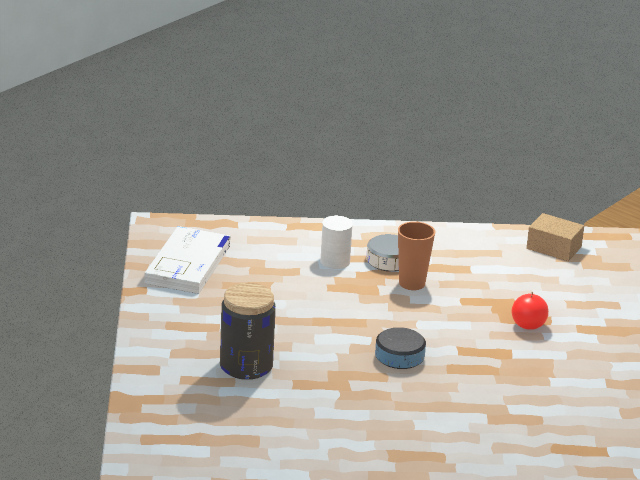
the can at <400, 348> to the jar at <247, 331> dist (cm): 27
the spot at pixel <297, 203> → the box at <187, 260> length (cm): 224
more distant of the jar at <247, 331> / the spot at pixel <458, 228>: spot at pixel <458, 228>
